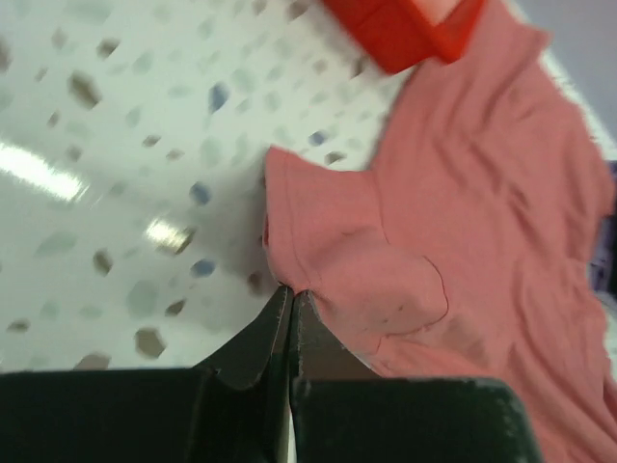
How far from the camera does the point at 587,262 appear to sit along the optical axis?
20.97 inches

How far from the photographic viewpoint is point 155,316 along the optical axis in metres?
0.237

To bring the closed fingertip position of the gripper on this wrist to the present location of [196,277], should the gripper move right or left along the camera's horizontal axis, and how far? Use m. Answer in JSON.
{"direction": "left", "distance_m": 0.072}

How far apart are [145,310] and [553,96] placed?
59.6 cm

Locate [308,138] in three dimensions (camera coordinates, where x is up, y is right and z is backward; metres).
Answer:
(0.080, -0.006, -0.312)

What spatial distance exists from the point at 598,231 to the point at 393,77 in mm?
426

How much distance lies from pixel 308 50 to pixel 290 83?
3.9cm

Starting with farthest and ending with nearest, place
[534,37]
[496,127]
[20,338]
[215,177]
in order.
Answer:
[534,37] > [496,127] > [215,177] > [20,338]

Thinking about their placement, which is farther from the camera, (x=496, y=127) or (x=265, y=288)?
(x=496, y=127)

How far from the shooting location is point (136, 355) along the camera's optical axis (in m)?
0.229

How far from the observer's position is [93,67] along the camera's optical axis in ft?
0.754

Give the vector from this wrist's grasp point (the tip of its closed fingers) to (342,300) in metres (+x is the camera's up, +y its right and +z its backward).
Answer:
(-0.023, 0.028, -0.122)

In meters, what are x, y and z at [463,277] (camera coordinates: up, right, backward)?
(-0.045, 0.156, -0.393)

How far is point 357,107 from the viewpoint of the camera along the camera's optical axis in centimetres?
34.5

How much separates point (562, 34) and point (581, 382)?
0.500 metres

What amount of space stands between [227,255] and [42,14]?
0.588ft

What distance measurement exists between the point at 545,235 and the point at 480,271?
0.453ft

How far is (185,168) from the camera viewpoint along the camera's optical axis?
25.5cm

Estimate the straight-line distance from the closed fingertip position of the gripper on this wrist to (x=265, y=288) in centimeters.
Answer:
13.5

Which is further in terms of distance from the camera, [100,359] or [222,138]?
[222,138]

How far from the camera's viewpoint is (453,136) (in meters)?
0.415

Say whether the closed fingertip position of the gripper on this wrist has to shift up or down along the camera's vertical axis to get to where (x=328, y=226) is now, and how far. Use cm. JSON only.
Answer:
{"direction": "up", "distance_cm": 3.1}

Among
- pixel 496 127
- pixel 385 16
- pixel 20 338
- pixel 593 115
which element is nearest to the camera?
pixel 20 338

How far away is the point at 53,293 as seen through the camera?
209mm

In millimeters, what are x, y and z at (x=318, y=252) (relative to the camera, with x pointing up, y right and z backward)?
(-13, 3, -277)

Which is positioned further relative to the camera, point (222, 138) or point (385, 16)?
point (385, 16)

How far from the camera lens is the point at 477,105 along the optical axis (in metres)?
0.443
